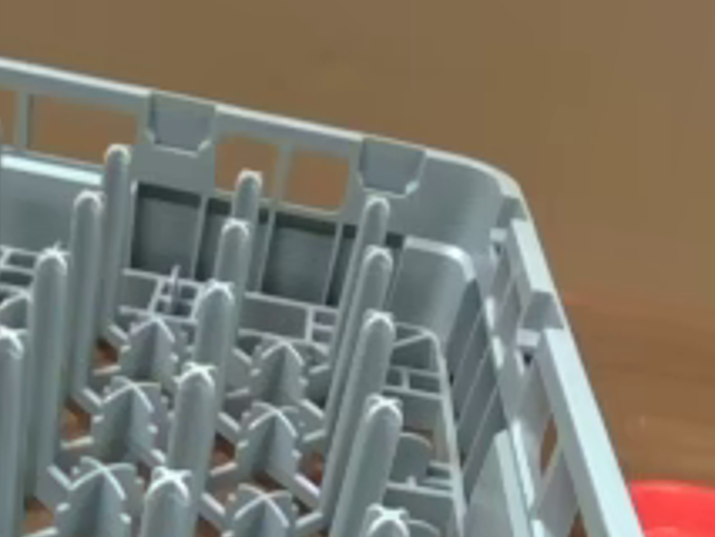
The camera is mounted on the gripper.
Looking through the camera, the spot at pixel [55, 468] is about 364 millimetres away.
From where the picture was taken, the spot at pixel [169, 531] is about 250 millimetres away.
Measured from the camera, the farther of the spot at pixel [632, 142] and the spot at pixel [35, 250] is the spot at pixel [632, 142].
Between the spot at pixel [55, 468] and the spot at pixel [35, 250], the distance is 159 millimetres.
